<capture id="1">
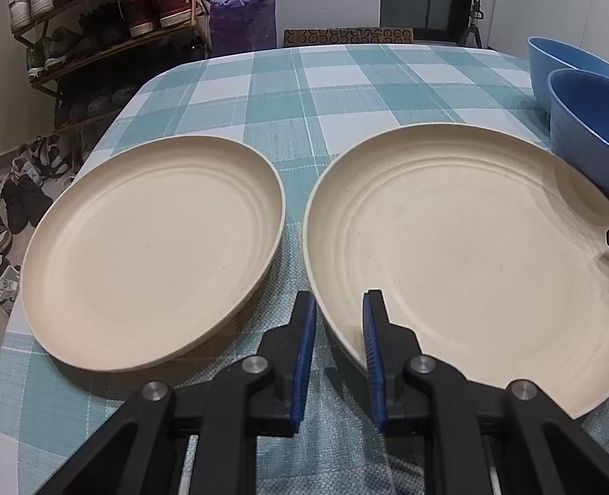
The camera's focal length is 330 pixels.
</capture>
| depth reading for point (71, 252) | 8.1 inches |
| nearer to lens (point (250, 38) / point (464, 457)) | point (464, 457) |
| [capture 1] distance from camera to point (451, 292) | 6.3 inches |
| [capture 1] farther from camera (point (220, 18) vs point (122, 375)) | point (220, 18) |
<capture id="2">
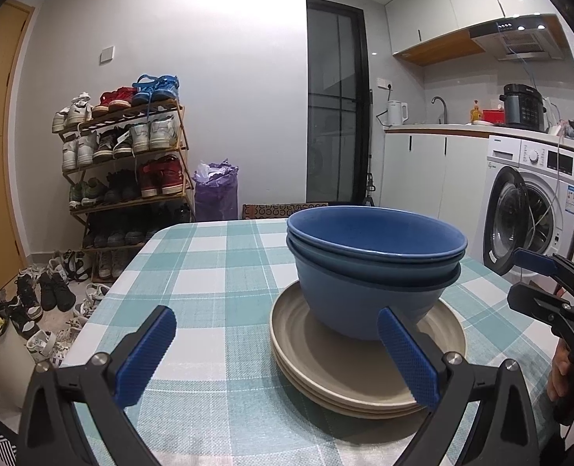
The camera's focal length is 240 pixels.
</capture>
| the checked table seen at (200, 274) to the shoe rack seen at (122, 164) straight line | 40.9 inches |
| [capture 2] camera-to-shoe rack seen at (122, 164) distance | 39.1 inches |
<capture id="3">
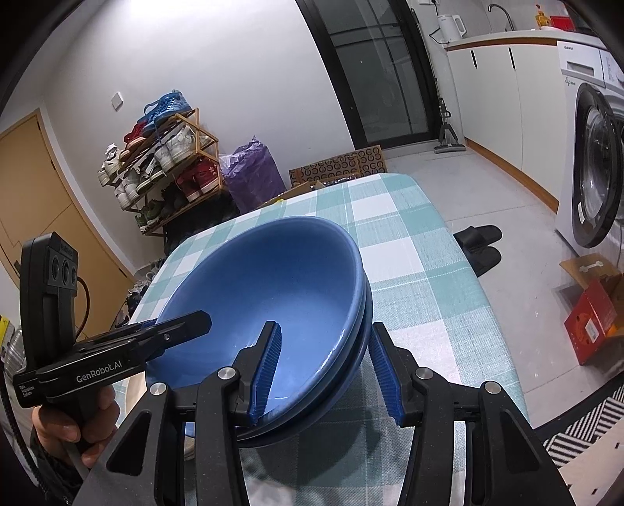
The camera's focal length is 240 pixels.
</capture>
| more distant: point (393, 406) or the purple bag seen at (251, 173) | the purple bag seen at (251, 173) |
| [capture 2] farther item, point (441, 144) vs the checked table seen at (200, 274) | point (441, 144) |
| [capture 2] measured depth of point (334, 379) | 6.5 inches |
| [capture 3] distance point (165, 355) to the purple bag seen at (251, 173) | 36.6 inches |
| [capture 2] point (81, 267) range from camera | 39.2 inches |
